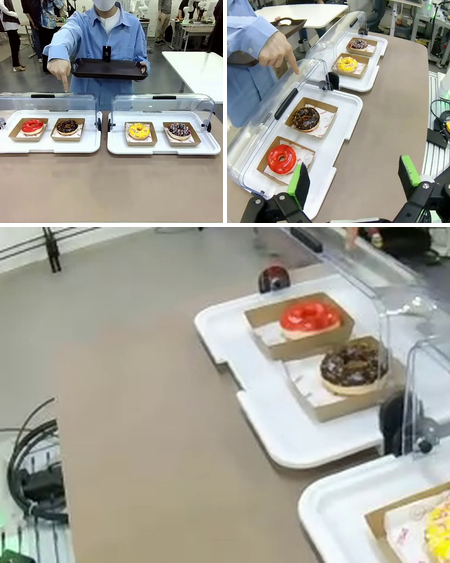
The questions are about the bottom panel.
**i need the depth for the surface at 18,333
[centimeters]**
around 345.3 cm

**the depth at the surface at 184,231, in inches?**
around 171.5 in

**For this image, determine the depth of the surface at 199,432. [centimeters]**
around 80.8 cm

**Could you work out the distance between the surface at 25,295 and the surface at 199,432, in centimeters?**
around 344.9 cm

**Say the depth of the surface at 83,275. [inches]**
around 157.8 in

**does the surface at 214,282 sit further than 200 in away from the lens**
no

